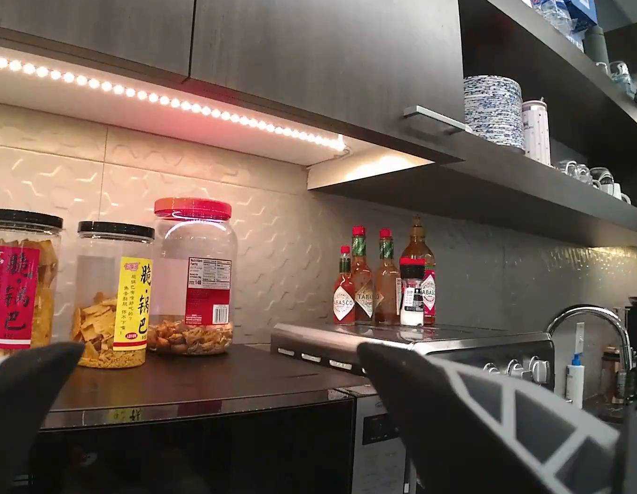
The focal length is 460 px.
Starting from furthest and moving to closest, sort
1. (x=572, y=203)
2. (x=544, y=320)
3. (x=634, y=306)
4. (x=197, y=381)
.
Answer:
1. (x=634, y=306)
2. (x=544, y=320)
3. (x=572, y=203)
4. (x=197, y=381)

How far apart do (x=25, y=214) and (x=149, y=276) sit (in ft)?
0.529

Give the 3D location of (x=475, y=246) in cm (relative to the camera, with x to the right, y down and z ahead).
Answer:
(45.4, 0.0, 138.1)

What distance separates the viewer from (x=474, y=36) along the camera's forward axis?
103.6cm

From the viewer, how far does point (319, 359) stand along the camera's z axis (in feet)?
2.316

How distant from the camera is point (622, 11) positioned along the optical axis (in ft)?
9.099

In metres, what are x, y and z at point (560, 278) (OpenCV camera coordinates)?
(0.900, 0.118, 1.771)

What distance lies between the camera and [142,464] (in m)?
0.323

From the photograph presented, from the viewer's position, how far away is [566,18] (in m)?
1.155

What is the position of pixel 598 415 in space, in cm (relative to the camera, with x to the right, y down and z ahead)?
(98.1, 57.8, 160.6)

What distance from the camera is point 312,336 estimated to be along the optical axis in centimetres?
72.3

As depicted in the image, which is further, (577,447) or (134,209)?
(134,209)

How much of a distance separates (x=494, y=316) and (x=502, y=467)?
1.469 meters

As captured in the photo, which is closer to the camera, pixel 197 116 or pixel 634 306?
pixel 197 116

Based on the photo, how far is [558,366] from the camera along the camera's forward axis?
170.3cm

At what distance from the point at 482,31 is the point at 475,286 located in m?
0.692

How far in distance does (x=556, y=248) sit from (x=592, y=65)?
2.289ft

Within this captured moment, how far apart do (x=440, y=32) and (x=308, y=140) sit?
0.838ft

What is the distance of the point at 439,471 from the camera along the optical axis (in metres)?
0.093

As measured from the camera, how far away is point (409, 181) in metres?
0.880

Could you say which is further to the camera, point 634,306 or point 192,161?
point 634,306

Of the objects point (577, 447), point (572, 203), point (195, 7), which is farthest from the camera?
point (572, 203)

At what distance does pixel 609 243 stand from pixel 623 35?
2.849ft
